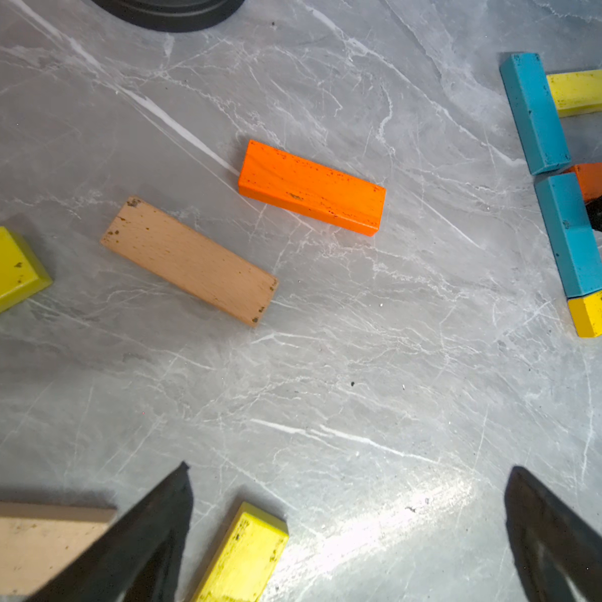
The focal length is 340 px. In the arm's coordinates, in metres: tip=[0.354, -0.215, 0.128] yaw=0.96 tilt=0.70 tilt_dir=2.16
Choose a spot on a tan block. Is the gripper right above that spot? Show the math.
Tan block: at (188, 261)
Going straight down, the gripper lands at: (297, 420)
Gap right in the picture ≈ -0.062 m
Gap up in the picture ≈ 0.082 m
Picture right, in the arm's axes = (cos(yaw), sin(yaw)) = (cos(0.96), sin(0.96)) = (0.574, 0.819)
Picture up, in the arm's axes = (-sin(yaw), cos(yaw)) = (-0.819, 0.574)
Move = gap right × picture right + gap up × picture up = -0.062 × (0.574, 0.819) + 0.082 × (-0.819, 0.574) = (-0.103, -0.004) m
Goal = tip + move = (0.354, -0.215) + (-0.103, -0.004) = (0.251, -0.219) m
Length of the move = √((-0.103)² + (-0.004)²) = 0.103 m
Lined up (within 0.02 m)? 0.103 ≥ 0.02, so no
